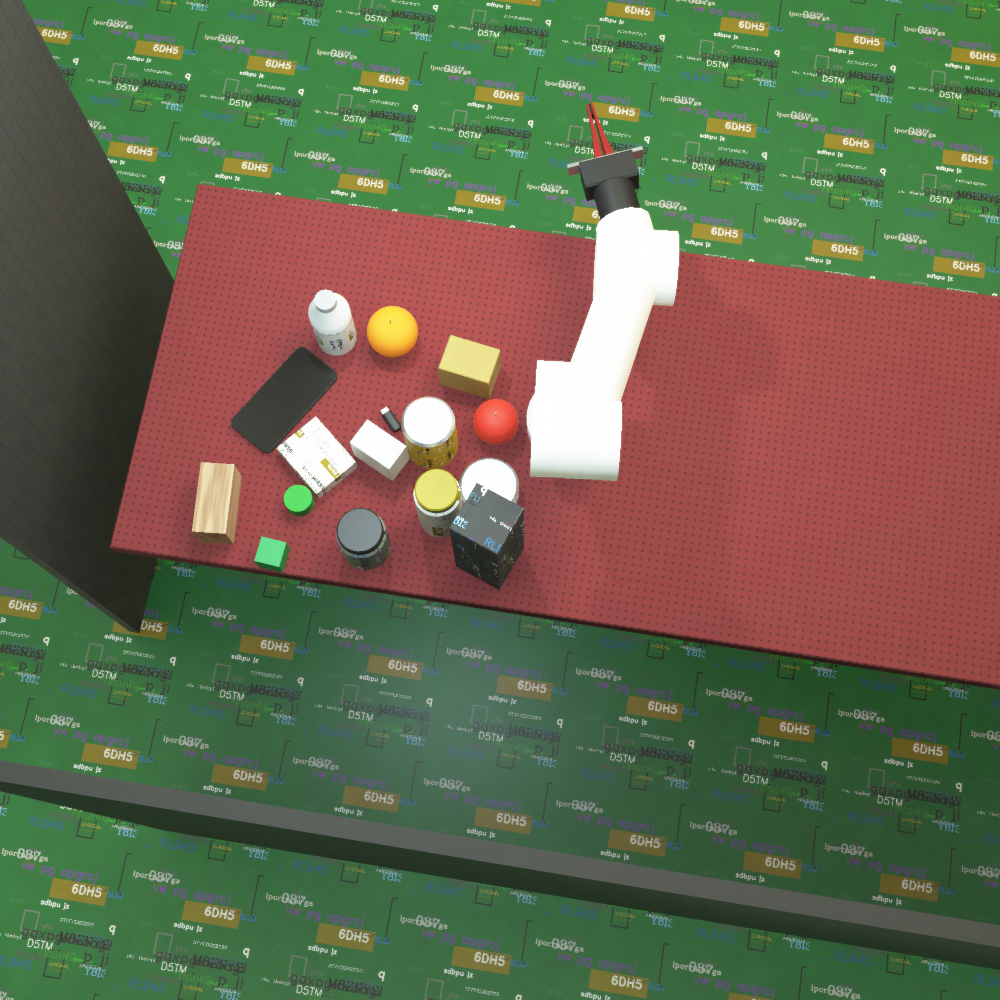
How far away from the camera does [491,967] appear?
2.567 meters

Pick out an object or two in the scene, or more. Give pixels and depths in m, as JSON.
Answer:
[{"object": "jar", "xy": [363, 539], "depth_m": 1.949}, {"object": "phone", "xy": [284, 399], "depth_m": 2.101}]

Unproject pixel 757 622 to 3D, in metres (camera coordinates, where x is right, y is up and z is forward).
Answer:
(0.359, -0.171, 2.010)

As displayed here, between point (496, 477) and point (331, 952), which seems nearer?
point (496, 477)

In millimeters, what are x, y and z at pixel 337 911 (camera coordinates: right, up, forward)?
(-292, -740, 2597)

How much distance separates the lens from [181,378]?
83.50 inches

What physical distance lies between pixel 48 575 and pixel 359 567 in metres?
1.014

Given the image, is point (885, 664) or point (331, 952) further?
point (331, 952)

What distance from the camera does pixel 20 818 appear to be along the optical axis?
265.0cm

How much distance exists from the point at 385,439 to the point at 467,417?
13.8cm

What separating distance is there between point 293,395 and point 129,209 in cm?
49.1

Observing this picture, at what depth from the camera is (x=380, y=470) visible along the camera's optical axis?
206.0cm

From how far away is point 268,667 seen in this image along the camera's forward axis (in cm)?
272.1

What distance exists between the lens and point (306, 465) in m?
2.054

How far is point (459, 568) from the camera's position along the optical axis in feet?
6.681

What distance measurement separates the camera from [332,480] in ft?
6.717

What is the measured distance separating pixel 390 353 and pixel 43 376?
1.641ft

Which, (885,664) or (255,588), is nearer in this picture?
(885,664)
